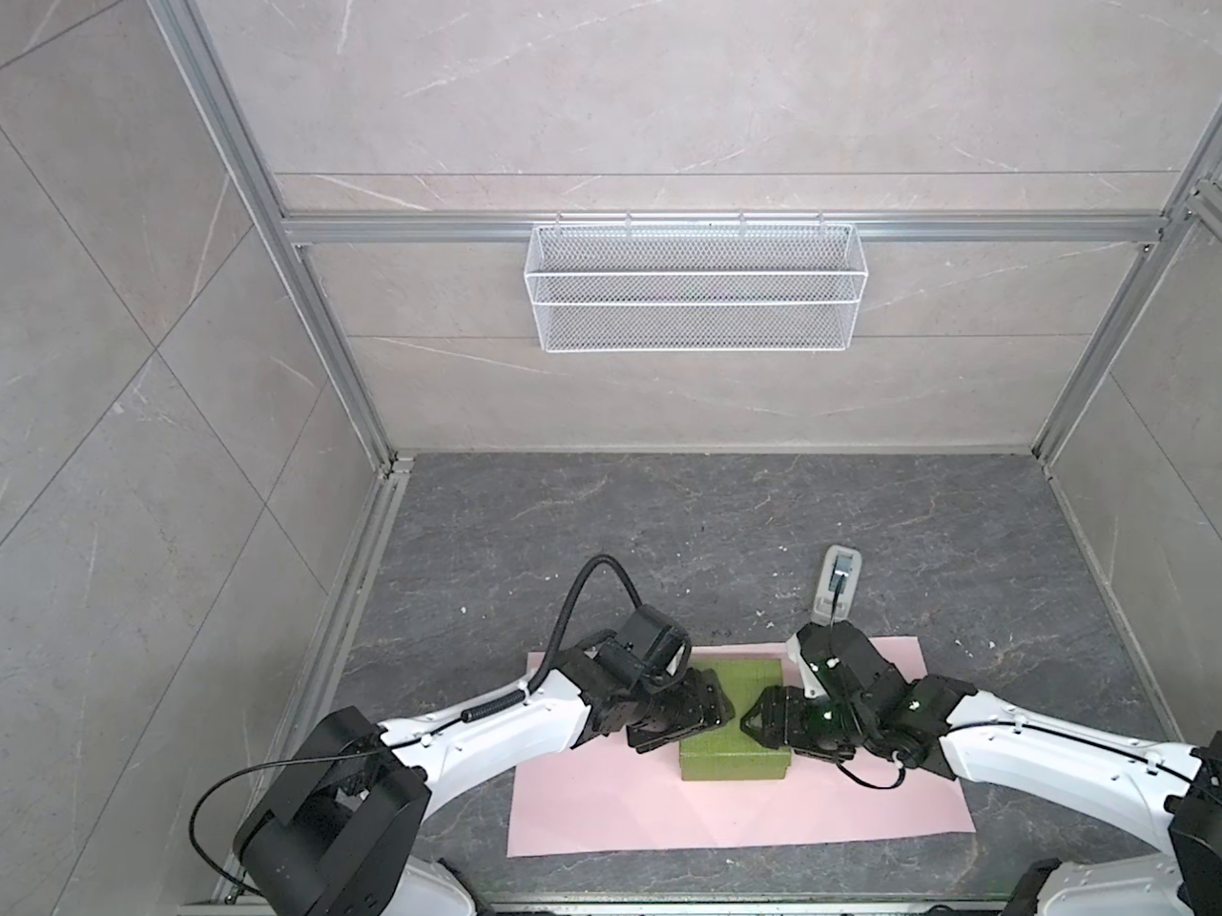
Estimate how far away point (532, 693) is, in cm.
57.2
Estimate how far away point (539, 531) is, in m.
1.12
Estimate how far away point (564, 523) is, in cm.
112.9
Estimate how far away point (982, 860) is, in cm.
81.5
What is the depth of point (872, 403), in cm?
119.2
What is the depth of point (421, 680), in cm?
95.9
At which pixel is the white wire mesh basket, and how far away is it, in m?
(611, 296), 0.955 m
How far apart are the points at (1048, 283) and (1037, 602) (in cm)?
47.0
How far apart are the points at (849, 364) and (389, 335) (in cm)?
72.9
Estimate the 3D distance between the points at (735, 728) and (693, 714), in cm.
9.5
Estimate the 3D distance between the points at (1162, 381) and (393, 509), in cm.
119.6
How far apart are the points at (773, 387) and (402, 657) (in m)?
0.71
